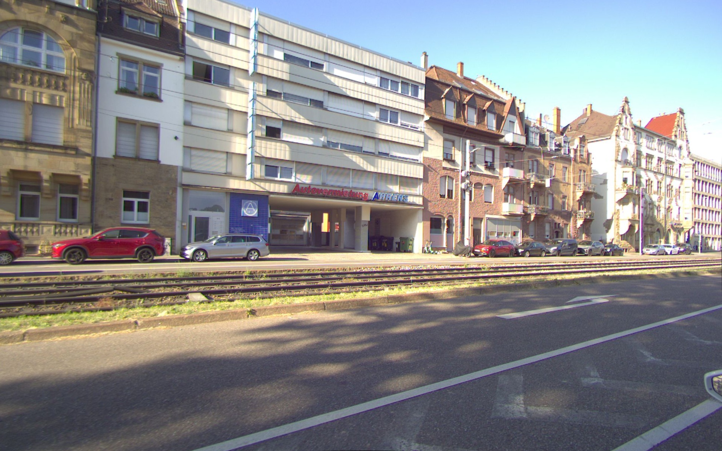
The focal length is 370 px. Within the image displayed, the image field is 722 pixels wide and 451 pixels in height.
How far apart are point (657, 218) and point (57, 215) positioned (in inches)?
3058

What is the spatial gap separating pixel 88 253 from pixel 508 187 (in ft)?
123

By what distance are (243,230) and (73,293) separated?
1679cm

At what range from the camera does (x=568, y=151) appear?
1851 inches

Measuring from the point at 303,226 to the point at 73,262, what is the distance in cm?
3135

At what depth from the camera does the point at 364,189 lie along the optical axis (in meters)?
30.1

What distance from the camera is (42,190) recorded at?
18990mm

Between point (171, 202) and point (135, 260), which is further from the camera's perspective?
point (171, 202)

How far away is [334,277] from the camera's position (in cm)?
1291

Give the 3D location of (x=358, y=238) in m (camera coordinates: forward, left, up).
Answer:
(32.06, 0.47, -0.83)

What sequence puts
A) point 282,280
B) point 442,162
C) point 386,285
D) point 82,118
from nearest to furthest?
1. point 386,285
2. point 282,280
3. point 82,118
4. point 442,162

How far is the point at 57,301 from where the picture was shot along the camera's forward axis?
7611 mm

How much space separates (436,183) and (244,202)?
1786 cm

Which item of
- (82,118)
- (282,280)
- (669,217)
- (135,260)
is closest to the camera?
(282,280)

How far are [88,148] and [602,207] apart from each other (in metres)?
59.3

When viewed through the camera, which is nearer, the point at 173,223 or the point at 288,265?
the point at 288,265

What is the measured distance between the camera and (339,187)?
28.8 m

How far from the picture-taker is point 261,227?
2580 cm

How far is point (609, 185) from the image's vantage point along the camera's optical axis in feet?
172

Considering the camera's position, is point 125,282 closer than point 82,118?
Yes

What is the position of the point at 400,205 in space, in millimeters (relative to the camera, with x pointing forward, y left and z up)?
(33665, -3366, 1984)

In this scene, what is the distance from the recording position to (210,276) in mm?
12141

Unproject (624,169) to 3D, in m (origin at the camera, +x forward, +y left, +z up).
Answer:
(53.15, -37.36, 8.15)
